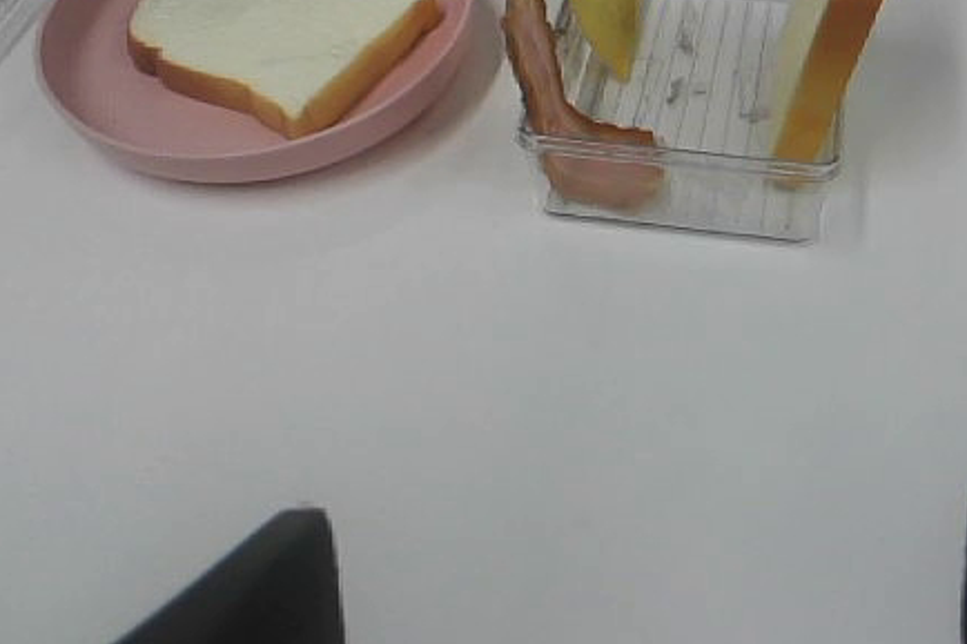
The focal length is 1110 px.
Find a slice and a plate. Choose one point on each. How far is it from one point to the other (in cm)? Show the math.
Slice: pixel (281, 34), depth ≈ 52.9 cm
Plate: pixel (172, 134), depth ≈ 51.5 cm
Gap across the image ≈ 6.7 cm
Depth gap = 52.9 - 51.5 = 1.4 cm
Distance = √(gap across the image² + depth gap²) = √(6.7² + 1.4²) = 6.8 cm
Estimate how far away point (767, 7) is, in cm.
58.6
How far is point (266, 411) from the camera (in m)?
0.425
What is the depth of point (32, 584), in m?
0.381
